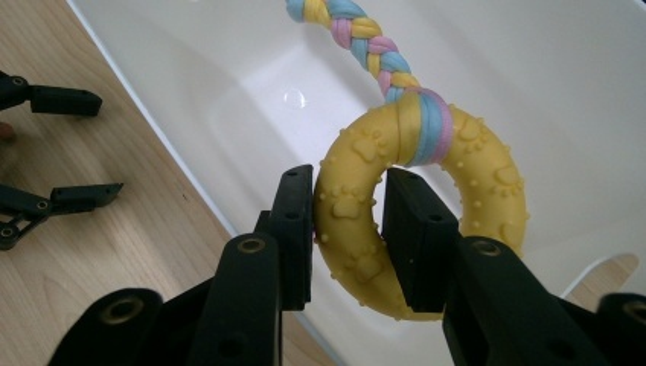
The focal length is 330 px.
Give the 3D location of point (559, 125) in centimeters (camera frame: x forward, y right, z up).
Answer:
(20.4, 14.8, 3.6)

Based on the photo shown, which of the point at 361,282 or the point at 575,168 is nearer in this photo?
the point at 361,282

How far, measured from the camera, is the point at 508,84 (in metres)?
0.218

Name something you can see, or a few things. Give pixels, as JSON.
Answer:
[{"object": "braided pastel rope", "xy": [366, 38]}, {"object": "yellow knobbly rubber ring", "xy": [346, 206]}]

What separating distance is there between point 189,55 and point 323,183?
18.6 centimetres

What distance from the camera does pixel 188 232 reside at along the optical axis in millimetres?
244

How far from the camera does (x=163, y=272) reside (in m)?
0.236

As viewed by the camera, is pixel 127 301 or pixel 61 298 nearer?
pixel 127 301

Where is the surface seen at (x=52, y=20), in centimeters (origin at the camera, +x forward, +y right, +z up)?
(28.0, -22.9, 13.9)

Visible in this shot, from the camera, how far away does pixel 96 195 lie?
218mm

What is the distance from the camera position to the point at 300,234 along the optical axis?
3.06 inches

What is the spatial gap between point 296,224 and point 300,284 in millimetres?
15

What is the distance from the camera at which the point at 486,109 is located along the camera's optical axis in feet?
0.772

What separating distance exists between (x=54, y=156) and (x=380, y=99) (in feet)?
0.854

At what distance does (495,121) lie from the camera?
0.233 meters

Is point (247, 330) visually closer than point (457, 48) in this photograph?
Yes

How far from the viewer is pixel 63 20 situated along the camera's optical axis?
28.0 cm

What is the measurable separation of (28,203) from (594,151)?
335 millimetres
